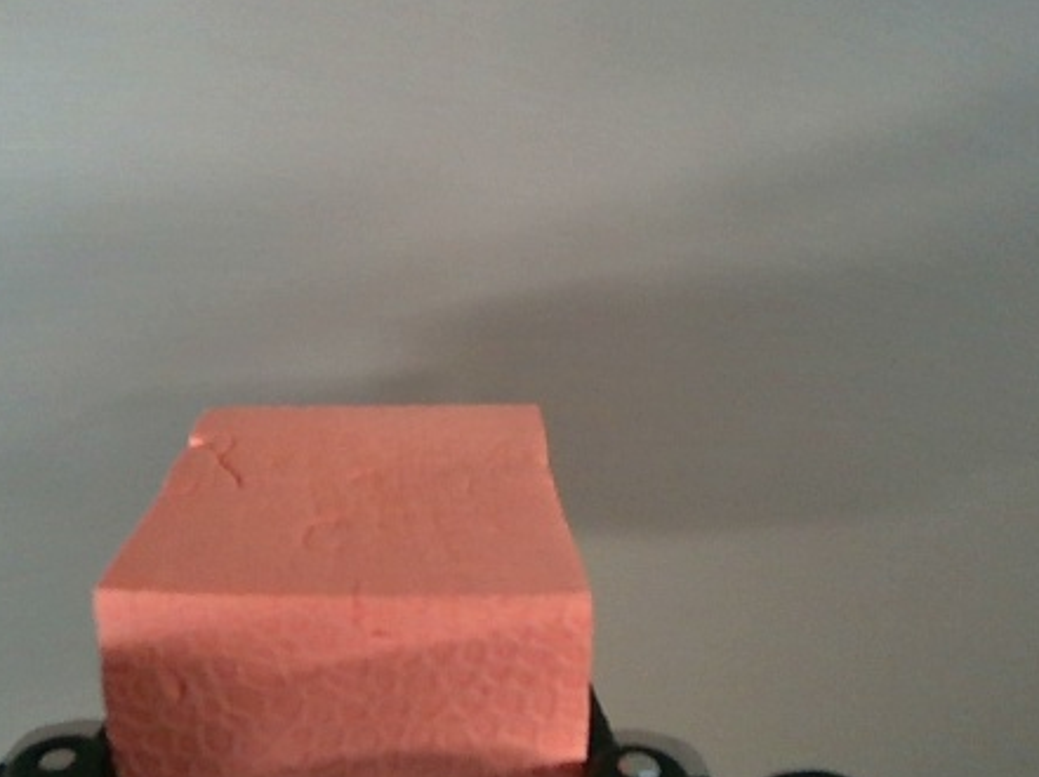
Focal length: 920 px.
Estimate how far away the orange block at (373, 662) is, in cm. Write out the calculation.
True size ≈ 6.0 cm
Edges: (105, 665), (590, 661)
Size in the image = √((590 − 105)² + (665 − 661)²) = 485 px
Distance = focal length × true size ÷ size in the image = 920 × 6.0 ÷ 485 = 11.4 cm
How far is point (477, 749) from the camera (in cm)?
11.8
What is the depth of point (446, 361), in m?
0.21
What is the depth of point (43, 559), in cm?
24.2
